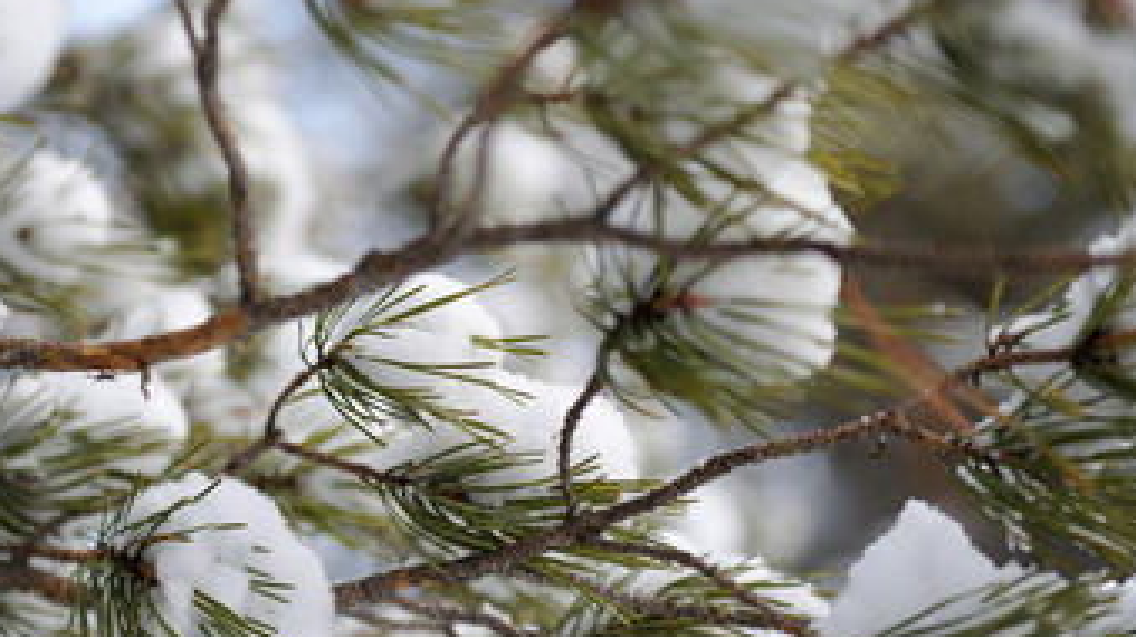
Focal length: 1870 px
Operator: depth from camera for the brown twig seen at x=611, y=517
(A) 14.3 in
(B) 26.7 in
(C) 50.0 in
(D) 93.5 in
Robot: (B) 26.7 in
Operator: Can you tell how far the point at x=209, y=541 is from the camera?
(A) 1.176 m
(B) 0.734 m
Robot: (B) 0.734 m
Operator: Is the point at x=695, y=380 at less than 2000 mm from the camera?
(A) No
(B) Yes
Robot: (B) Yes
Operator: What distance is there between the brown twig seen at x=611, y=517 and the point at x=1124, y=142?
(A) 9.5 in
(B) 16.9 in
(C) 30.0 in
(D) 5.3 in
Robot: (A) 9.5 in
